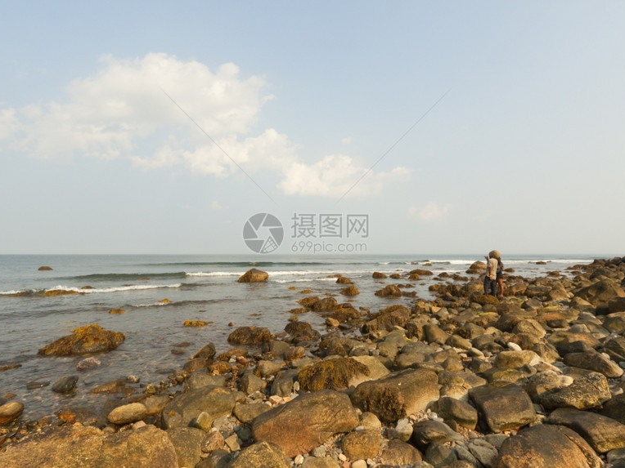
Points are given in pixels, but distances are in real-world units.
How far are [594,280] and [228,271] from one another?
3782cm

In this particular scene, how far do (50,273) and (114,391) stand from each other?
46269mm

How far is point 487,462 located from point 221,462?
3108 mm

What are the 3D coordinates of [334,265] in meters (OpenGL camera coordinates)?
(3.91, -5.88, -58.14)

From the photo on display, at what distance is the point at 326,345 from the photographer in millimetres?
9992

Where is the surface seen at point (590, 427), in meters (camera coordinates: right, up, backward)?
(3.21, -2.26, -3.84)

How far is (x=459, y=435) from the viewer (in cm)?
421

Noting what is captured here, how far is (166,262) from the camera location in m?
66.7

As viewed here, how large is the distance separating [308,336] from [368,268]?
4215 cm

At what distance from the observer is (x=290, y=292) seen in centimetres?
2314

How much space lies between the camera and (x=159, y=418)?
5.45 metres

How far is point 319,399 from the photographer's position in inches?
184

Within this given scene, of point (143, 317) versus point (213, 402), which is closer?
point (213, 402)

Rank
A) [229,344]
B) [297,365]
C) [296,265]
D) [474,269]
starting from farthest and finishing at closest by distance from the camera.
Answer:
[296,265] → [474,269] → [229,344] → [297,365]

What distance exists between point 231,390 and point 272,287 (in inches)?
817

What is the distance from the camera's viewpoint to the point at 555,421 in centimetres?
415

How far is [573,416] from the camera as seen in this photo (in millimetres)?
4129

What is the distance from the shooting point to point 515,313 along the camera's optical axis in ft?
38.2

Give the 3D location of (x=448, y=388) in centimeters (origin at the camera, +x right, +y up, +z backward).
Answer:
(229, -262, -554)

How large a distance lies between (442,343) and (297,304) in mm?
10005

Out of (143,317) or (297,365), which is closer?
(297,365)

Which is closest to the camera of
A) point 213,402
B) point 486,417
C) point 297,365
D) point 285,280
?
point 486,417

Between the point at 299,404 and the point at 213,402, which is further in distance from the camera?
the point at 213,402
